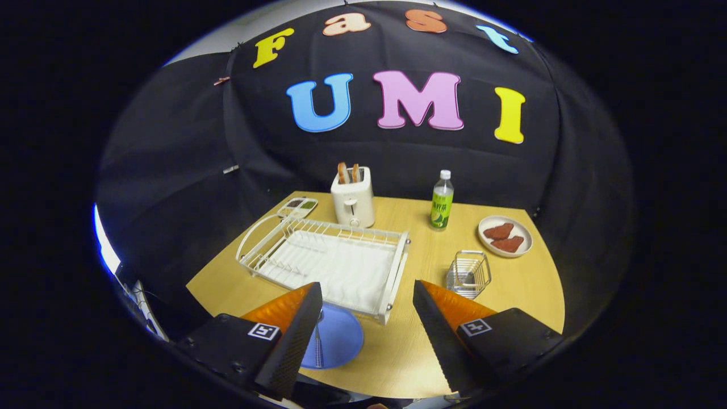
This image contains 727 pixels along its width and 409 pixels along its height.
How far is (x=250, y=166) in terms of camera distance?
85.7cm

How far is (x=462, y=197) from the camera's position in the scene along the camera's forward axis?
2.529ft

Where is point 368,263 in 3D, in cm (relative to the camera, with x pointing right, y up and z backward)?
(0.0, -14.9, -44.8)

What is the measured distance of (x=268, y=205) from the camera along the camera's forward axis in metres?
0.98

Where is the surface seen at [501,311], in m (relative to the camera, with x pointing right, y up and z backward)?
(0.299, -0.257, -0.277)

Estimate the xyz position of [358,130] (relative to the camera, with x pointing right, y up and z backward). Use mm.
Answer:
(-42, 383, -697)

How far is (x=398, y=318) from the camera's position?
0.32 m

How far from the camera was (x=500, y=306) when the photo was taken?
29.0cm

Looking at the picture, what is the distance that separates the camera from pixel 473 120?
1.851 ft

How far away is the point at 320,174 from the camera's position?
33.87 inches

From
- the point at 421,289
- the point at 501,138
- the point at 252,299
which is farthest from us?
the point at 501,138

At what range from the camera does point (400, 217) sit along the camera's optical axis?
64.5 cm

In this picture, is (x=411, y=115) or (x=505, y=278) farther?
(x=411, y=115)

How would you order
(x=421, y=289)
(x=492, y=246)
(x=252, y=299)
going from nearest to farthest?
(x=421, y=289) < (x=252, y=299) < (x=492, y=246)

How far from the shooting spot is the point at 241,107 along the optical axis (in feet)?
2.23

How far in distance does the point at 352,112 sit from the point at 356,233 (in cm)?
54.7

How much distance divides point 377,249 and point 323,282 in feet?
0.57

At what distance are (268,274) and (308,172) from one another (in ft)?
1.98

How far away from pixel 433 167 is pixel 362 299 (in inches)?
24.80

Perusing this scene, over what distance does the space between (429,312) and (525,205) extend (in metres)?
0.99

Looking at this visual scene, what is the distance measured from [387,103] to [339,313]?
786mm

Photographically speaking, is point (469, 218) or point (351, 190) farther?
point (469, 218)
